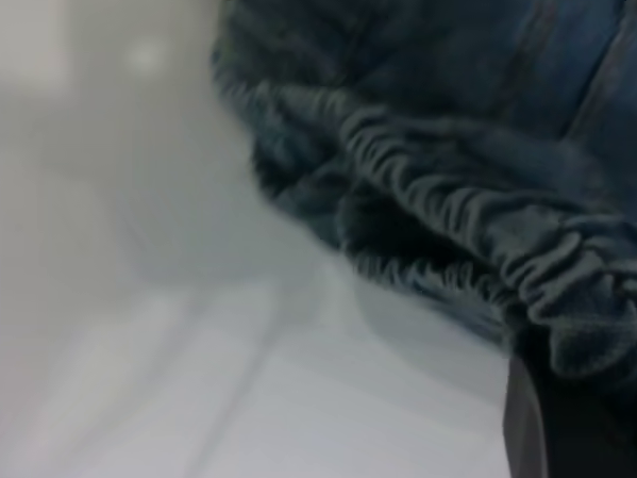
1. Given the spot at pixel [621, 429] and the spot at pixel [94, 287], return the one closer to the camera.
the spot at pixel [621, 429]
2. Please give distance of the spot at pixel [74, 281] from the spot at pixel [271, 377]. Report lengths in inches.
approximately 4.0 inches
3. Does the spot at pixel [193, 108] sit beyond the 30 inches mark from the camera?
no
